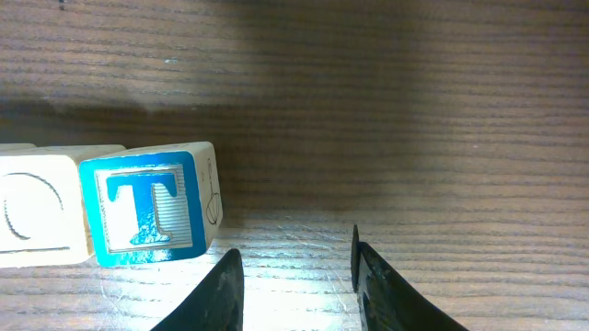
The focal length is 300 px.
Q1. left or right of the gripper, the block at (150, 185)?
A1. left

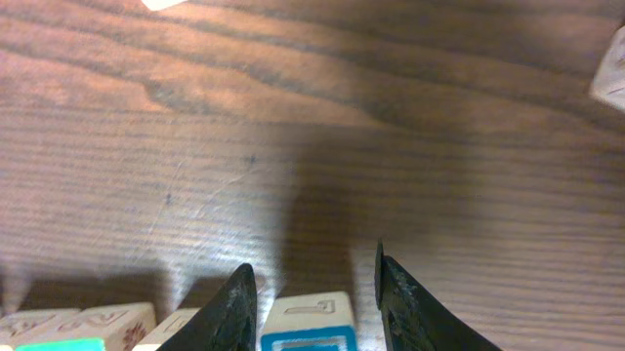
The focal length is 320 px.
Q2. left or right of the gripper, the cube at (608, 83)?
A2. right

